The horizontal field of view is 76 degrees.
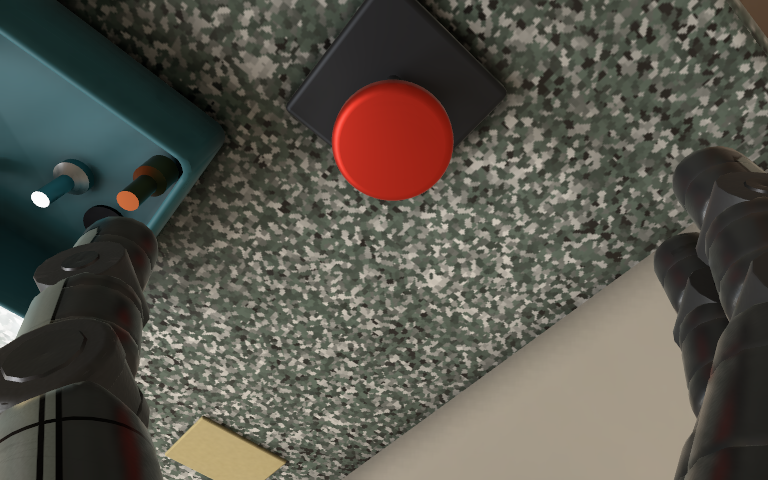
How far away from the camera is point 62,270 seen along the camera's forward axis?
4.12 inches

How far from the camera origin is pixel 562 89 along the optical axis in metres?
0.28

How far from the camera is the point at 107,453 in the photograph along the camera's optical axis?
0.06 meters

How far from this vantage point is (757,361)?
0.06m

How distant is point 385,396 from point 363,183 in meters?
0.25

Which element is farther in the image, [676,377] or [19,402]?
[676,377]

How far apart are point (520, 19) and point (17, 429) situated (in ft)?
0.89

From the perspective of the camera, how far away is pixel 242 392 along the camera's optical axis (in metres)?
0.41

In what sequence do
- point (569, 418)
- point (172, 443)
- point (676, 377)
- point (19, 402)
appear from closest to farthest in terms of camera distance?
point (19, 402), point (676, 377), point (569, 418), point (172, 443)

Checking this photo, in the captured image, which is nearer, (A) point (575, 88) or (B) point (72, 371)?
(B) point (72, 371)

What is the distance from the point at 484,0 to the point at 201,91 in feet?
0.55

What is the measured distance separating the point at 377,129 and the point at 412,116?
0.01 meters

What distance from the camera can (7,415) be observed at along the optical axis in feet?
0.23

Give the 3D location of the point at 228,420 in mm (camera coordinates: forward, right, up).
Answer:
(428, -136, -158)

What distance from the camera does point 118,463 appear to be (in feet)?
0.21

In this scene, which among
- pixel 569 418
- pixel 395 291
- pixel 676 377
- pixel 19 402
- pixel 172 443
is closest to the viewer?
pixel 19 402

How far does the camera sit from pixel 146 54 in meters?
0.28

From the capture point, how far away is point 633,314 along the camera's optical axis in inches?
12.26

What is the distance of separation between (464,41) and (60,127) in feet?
0.80

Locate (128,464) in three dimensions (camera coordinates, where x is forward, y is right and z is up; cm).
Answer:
(6.4, -3.3, -2.9)

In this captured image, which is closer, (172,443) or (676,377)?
(676,377)

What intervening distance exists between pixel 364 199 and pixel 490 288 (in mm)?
112

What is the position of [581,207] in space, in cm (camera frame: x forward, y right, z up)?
(31.5, 12.7, 2.1)
